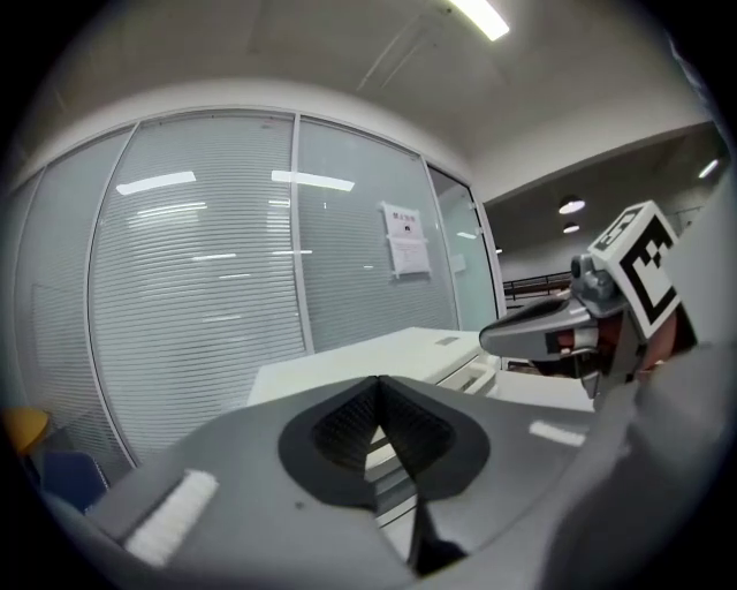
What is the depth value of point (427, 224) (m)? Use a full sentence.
Along the camera's viewing axis, point (427, 224) is 1.206 metres out.

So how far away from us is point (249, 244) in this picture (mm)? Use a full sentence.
Point (249, 244) appears at a camera distance of 626 millimetres.

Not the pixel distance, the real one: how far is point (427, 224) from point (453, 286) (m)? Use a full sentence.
The estimated distance from point (453, 286) to point (427, 224) is 0.511 metres.

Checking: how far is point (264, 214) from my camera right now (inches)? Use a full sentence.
Point (264, 214) has a depth from the camera of 26.2 inches.

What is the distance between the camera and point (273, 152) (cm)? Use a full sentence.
From where the picture was taken, point (273, 152) is about 70.0 centimetres away.

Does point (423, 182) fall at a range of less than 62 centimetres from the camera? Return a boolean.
false

